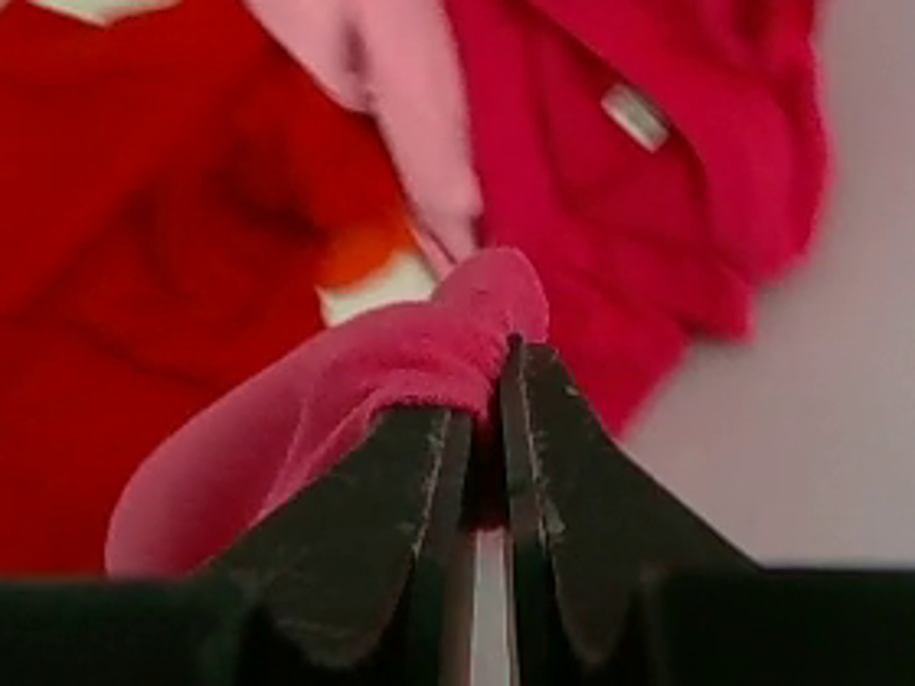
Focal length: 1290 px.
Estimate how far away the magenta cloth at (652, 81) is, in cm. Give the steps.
Real size ≈ 16.1 cm
Edges: (462, 54), (818, 105)
Size in the image = √((818 - 462)² + (105 - 54)²) = 360 px
Distance = focal length · real size / size in the image = 1290 · 16.1 / 360 = 57.7 cm
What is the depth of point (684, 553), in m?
0.083
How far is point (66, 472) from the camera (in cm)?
47.3
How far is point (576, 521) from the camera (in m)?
0.089
